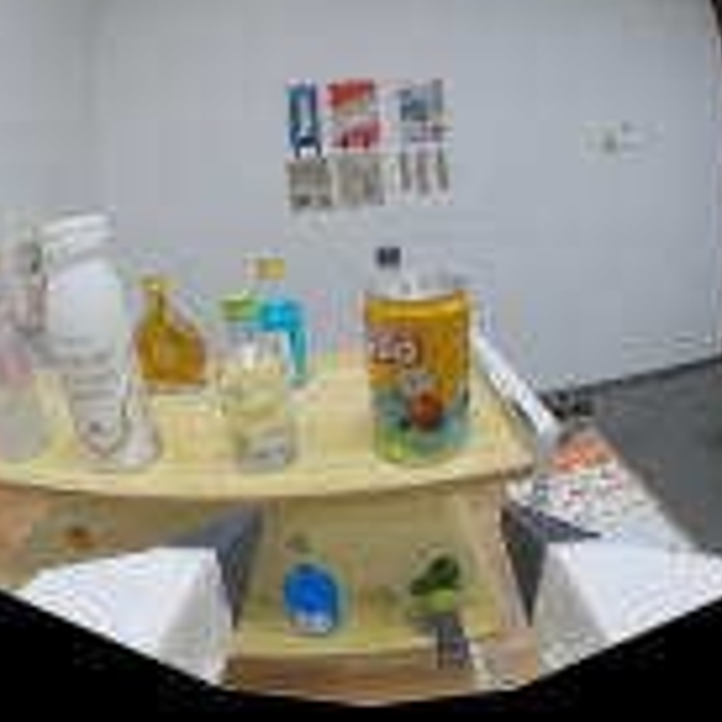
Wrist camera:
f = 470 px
How much greater is the camera distance to the spot at pixel (534, 234) than to the cart at pixel (202, 482) in feet? No need to be exact. -> About 6 feet
How much greater is the camera distance to the spot at pixel (150, 139) than to the yellow can at pixel (418, 371) in feet? No need to be exact. -> About 5 feet
How much greater is the camera distance to the spot at pixel (603, 113) than to the spot at pixel (39, 397) in feet? No need to be exact. -> About 5 feet
